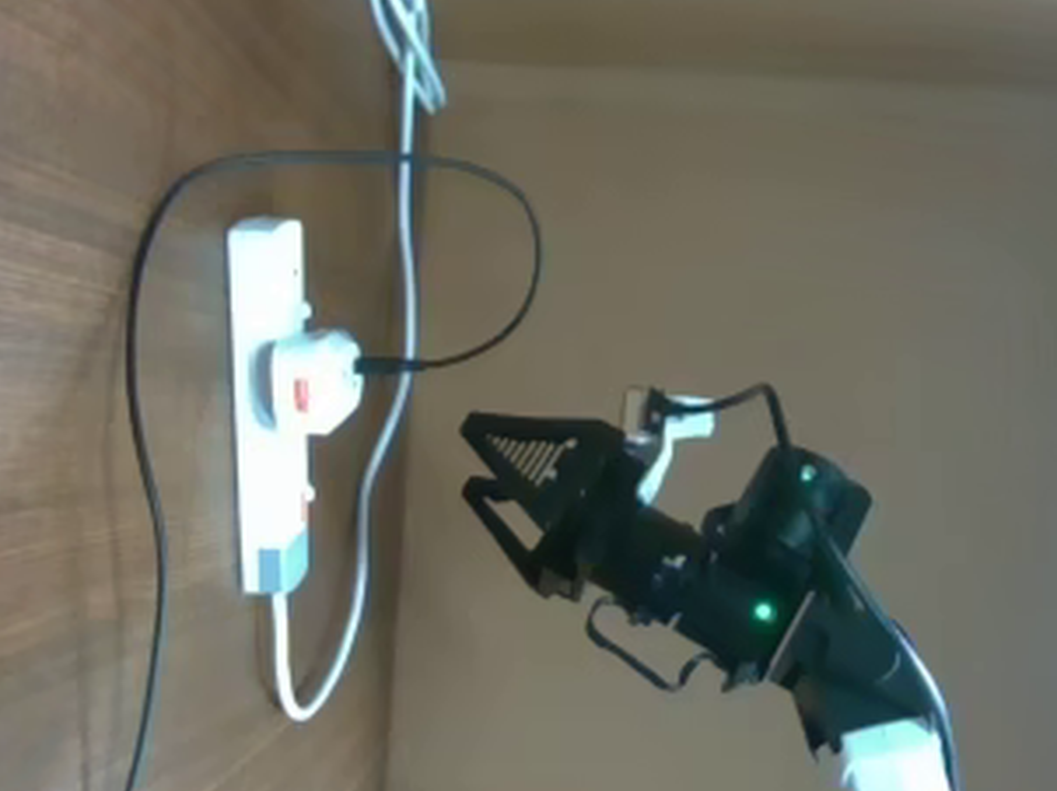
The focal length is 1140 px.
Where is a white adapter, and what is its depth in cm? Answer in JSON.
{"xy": [295, 383], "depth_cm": 58.5}
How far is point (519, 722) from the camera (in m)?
1.039
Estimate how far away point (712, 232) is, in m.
0.953
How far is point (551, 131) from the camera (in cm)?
95.2
